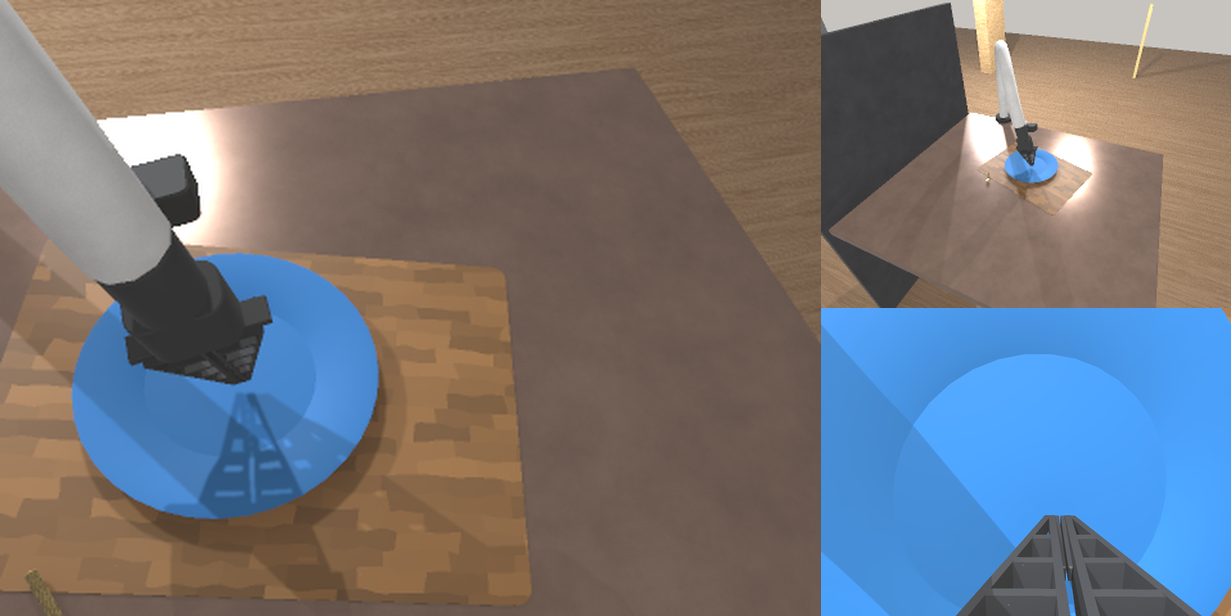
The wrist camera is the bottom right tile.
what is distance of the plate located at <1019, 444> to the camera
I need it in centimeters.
13.8 cm
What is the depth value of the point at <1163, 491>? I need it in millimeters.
156 mm
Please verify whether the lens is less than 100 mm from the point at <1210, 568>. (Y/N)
N
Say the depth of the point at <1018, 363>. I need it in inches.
5.2 in
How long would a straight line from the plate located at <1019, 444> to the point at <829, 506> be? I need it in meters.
0.077 m
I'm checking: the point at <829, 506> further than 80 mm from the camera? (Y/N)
Y
